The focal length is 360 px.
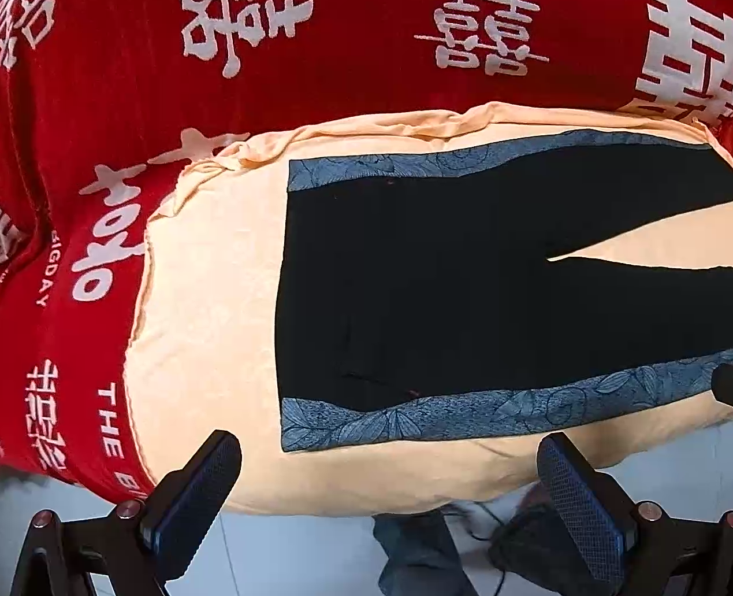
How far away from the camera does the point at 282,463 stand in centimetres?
34.8

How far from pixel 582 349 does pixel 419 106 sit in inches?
16.01

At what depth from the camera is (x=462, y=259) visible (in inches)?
14.82

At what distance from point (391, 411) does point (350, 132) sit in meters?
0.392

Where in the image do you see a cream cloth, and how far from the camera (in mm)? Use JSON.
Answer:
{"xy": [205, 329], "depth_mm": 394}

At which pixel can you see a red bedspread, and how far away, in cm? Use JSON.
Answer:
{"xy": [326, 52], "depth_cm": 39.5}

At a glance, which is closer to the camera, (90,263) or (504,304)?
(504,304)

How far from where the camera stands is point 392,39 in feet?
1.263

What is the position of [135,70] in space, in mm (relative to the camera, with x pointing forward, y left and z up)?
(350, 331, 331)

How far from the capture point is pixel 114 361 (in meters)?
0.404

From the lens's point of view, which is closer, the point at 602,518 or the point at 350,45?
the point at 602,518

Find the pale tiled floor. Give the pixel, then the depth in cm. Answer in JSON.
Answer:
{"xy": [291, 572], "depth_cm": 78.0}

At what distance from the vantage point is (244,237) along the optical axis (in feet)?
1.431

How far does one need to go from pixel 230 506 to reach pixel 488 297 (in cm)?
40.3

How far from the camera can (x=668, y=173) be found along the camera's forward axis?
0.382 metres

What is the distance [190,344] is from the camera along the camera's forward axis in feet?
1.283

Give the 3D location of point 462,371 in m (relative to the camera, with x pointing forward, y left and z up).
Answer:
(0.327, -0.092, -0.070)

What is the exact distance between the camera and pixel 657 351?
0.977 feet

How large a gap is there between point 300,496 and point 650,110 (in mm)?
817
